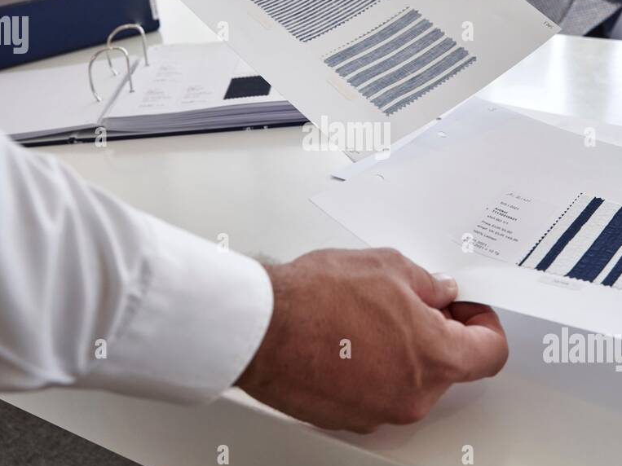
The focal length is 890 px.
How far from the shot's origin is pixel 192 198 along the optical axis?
84cm

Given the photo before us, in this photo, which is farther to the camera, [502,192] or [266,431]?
[502,192]

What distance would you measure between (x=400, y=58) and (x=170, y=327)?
1.24ft

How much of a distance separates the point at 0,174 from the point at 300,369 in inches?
7.5

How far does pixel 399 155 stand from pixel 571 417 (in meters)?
0.31

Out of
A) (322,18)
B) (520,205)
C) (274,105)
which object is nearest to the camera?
(520,205)

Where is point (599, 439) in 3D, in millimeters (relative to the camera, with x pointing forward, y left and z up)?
(500, -162, -115)

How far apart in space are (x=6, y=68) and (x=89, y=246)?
0.91 metres

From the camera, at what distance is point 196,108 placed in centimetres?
99

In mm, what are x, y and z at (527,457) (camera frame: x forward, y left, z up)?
(494, -119, -123)

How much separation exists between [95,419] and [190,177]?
32 centimetres

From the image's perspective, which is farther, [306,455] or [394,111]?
[394,111]

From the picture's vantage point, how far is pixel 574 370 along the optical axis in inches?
21.9

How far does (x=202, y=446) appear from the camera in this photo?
59 centimetres

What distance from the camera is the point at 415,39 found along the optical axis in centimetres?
78

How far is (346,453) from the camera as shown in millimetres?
520

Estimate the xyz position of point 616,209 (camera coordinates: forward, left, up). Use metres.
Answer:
(0.65, -0.23, 0.02)

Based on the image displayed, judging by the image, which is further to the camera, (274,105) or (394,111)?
(274,105)

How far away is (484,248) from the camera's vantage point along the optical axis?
2.05ft

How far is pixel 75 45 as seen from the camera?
134cm

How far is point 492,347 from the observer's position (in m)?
0.54

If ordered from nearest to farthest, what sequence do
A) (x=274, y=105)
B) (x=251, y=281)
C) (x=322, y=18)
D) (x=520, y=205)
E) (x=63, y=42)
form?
(x=251, y=281) → (x=520, y=205) → (x=322, y=18) → (x=274, y=105) → (x=63, y=42)

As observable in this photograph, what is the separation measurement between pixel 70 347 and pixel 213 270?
8 centimetres
